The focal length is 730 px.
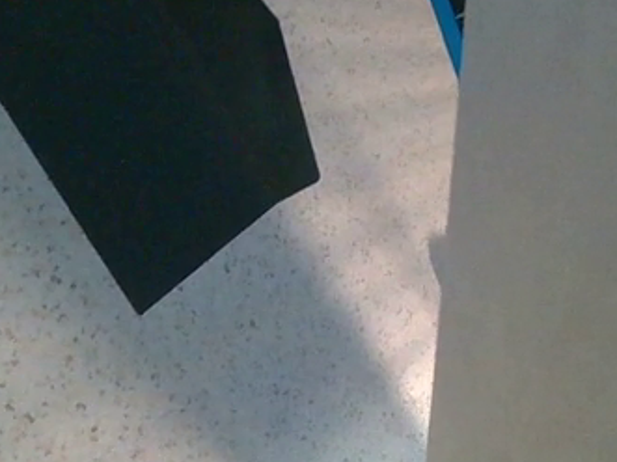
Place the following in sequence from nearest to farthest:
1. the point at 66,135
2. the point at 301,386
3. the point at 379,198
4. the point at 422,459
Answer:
the point at 66,135 < the point at 301,386 < the point at 422,459 < the point at 379,198

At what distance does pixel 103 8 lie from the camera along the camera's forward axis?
0.366m

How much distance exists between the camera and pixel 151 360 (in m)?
0.328

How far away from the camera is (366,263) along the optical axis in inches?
19.05

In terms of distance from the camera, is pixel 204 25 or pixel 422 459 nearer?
pixel 204 25

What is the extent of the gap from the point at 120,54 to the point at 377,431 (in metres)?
0.257

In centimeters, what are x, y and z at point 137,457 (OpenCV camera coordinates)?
(-7.1, 9.5, 30.6)

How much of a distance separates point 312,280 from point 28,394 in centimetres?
19.0

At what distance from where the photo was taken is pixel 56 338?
0.969ft

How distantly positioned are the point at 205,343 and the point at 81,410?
76 mm

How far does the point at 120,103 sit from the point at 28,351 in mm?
129

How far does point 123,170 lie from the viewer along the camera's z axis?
0.346 meters

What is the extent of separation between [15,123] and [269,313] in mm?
157

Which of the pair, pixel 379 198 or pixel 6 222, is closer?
pixel 6 222

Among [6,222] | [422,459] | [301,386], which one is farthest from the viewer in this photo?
[422,459]

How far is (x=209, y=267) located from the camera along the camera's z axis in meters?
0.372

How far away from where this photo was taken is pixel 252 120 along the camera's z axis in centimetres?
41.0

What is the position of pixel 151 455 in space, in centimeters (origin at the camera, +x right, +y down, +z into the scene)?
(-6.6, 9.6, 31.2)

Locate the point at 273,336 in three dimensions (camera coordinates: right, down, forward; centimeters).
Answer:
(-1.8, 5.7, 39.3)

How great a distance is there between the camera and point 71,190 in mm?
321

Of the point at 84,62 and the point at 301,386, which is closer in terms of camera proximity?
the point at 84,62

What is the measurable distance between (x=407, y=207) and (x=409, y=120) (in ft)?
0.278

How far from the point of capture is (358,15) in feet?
1.885
